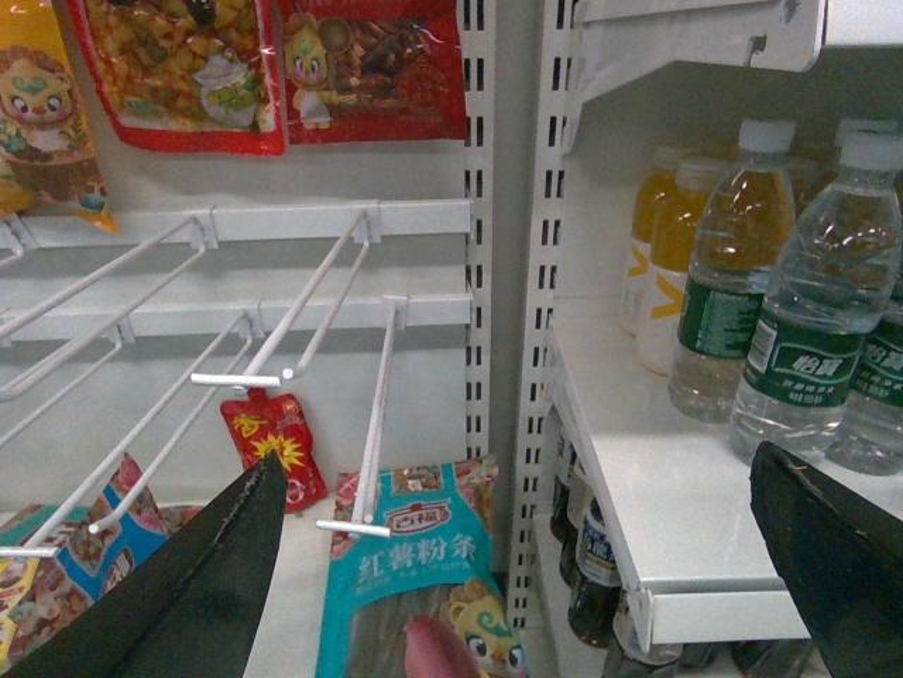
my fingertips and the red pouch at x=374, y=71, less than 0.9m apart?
yep

